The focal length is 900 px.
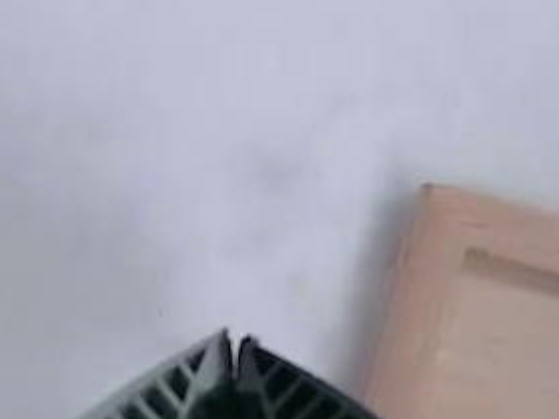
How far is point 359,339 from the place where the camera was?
0.530 feet

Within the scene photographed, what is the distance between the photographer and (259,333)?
162 mm

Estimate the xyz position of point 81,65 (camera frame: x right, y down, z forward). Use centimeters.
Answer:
(-3.6, -2.7, 16.6)

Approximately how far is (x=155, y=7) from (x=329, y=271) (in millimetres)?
58

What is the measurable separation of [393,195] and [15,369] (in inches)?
2.95

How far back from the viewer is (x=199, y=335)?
162 millimetres

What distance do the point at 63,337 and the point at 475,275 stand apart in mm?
75

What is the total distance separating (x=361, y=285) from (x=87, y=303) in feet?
0.163

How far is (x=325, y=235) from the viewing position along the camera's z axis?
163mm

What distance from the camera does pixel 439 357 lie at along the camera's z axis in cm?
16.1

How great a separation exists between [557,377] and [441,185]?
0.039 meters

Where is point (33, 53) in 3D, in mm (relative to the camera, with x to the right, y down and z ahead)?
(-45, -29, 167)

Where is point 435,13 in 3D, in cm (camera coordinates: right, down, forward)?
(2.9, -3.6, 16.5)

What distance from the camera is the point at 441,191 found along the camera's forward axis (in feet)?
0.530

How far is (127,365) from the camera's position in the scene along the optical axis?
0.162m

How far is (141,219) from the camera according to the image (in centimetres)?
16.4

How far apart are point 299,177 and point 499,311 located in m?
0.043

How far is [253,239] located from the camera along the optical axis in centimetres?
16.3
